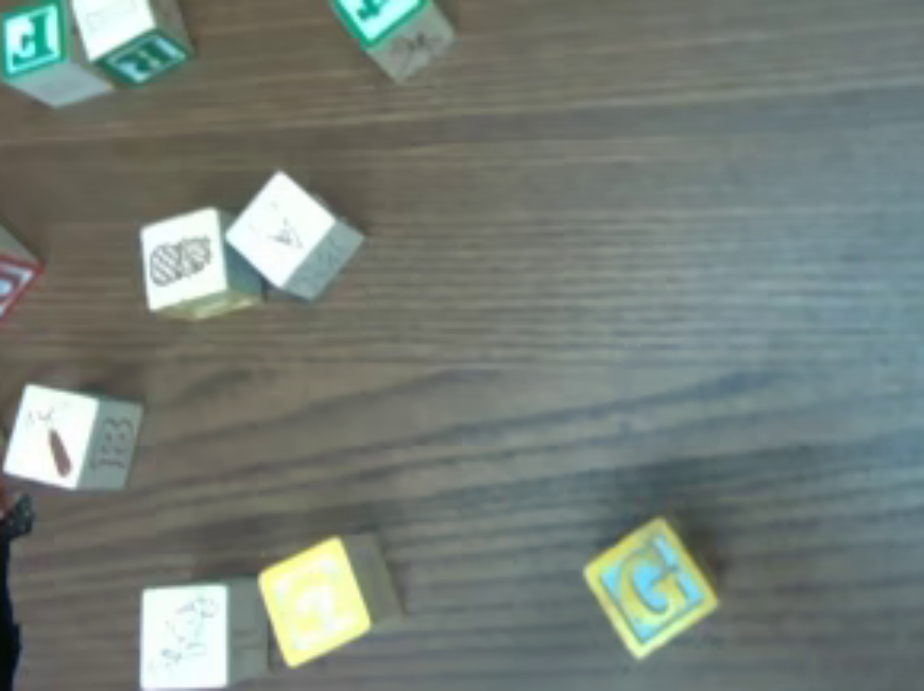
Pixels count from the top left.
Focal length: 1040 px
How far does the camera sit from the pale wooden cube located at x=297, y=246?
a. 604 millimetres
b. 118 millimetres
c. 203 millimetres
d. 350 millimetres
d.
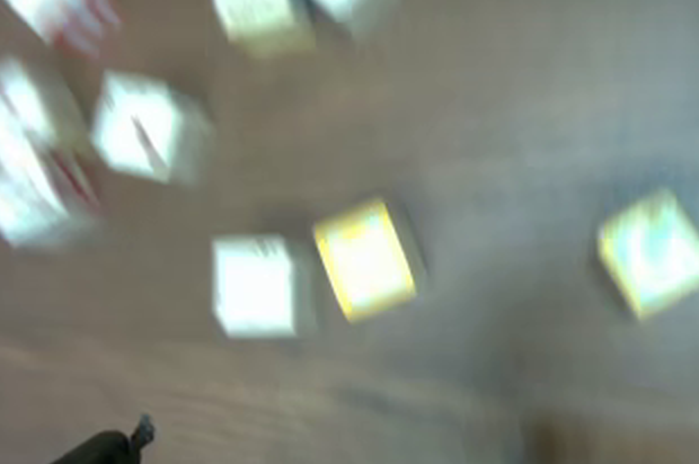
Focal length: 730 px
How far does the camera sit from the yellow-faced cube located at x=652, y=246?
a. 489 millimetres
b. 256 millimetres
b.
